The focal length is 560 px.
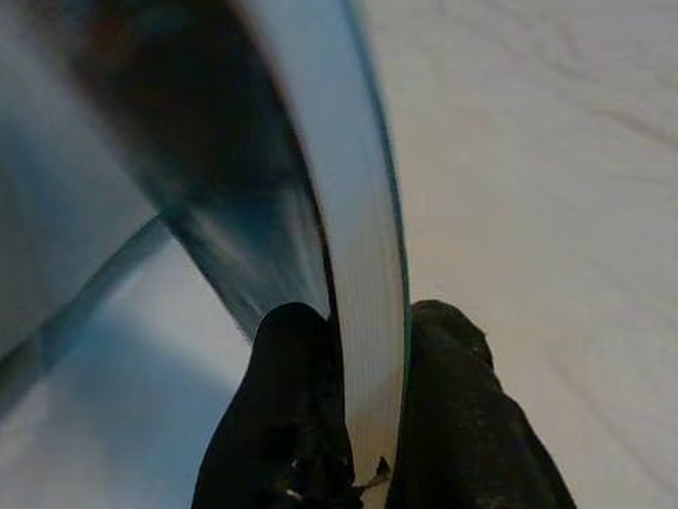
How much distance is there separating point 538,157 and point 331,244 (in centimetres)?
47.4

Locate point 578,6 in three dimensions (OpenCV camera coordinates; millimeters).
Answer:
(348, -361, 840)

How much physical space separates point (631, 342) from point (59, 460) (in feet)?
1.04

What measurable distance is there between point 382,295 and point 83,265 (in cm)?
25.8

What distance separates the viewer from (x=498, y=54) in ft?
2.23

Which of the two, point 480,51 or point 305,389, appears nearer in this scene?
point 305,389

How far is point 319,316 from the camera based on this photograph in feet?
0.27

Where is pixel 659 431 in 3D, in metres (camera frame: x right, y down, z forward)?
(0.163, 0.090, 0.287)

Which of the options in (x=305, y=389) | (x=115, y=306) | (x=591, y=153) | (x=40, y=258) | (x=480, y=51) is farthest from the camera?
(x=480, y=51)

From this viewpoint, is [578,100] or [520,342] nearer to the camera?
[520,342]

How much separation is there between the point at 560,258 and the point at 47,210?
31.8cm

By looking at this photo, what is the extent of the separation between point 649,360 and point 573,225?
0.13 meters

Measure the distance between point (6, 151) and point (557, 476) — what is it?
24.3 cm

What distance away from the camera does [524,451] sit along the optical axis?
60 millimetres

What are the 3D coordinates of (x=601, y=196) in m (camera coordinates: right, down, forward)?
(0.209, -0.045, 0.455)

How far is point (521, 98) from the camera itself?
1.925ft

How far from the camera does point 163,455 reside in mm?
252

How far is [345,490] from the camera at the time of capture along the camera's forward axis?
0.201 feet

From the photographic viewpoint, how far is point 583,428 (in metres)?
0.28

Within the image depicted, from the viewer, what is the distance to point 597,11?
830mm

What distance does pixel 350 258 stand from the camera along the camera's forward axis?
0.203 feet

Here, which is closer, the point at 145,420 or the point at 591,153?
the point at 145,420

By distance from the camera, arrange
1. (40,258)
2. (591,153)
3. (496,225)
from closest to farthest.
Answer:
(40,258) < (496,225) < (591,153)
